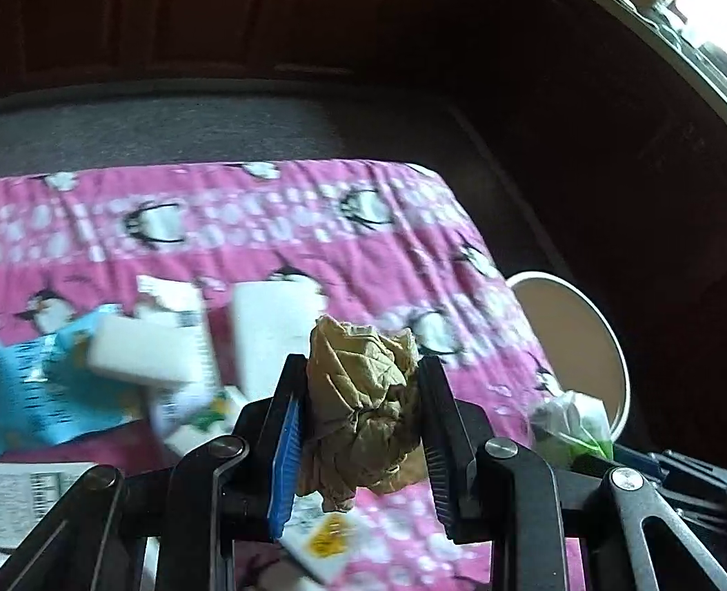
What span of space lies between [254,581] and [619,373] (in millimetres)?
569

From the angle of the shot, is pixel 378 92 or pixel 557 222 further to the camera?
pixel 378 92

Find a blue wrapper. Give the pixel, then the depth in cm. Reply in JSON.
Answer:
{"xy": [23, 395], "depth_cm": 17.5}

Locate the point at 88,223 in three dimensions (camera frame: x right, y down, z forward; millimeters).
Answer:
(-218, -54, 284)

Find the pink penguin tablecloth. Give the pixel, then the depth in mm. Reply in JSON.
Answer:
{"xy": [23, 232], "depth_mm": 256}

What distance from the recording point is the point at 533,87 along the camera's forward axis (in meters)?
1.222

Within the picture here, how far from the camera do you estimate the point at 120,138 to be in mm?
971

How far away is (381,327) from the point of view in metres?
0.335

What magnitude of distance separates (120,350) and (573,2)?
144.5 centimetres

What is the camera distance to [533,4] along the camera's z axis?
3.618 ft

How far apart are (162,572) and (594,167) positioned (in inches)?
52.96

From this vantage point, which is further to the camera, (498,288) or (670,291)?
(670,291)

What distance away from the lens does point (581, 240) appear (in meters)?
1.203

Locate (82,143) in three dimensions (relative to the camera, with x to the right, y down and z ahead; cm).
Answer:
(-76.1, -39.6, 91.5)

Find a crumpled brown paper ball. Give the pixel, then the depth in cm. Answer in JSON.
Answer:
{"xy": [362, 402], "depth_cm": 10.4}

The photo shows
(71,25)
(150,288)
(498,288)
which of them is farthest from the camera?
(71,25)

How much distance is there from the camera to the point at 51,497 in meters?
0.166

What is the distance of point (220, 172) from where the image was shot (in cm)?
35.9

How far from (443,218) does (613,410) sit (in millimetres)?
389

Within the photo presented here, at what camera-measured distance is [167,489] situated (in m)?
0.070
